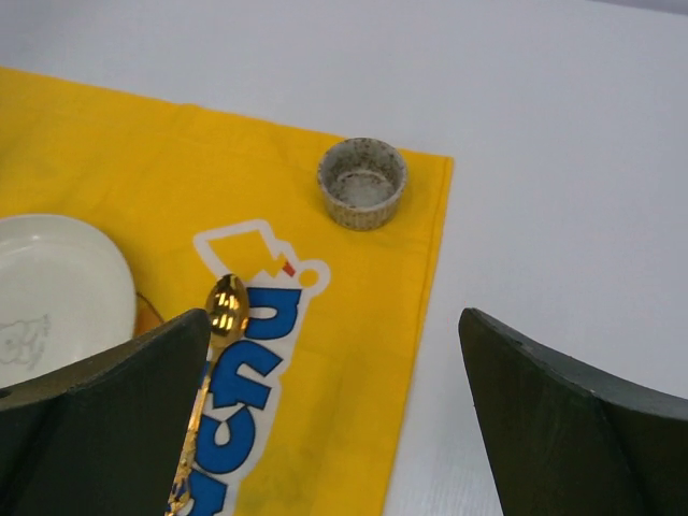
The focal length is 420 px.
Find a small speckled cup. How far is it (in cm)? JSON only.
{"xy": [361, 172], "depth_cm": 37.6}
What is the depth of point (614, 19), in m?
0.468
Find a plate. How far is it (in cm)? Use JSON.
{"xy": [68, 295], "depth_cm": 33.0}
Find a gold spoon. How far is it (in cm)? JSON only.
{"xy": [228, 298], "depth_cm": 30.7}
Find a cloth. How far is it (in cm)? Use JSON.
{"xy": [204, 194], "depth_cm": 37.5}
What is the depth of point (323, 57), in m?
0.451
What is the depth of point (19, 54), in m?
0.464
